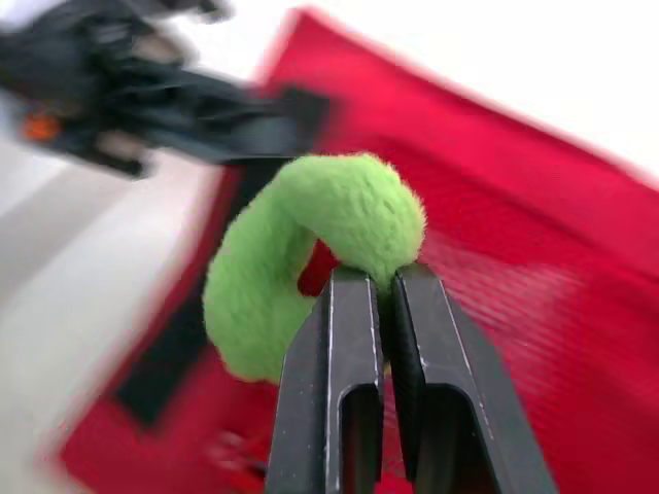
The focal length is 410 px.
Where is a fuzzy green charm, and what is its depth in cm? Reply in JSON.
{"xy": [351, 203], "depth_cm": 8.9}
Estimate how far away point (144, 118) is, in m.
0.154
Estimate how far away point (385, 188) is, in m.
0.090
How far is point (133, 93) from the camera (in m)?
0.153
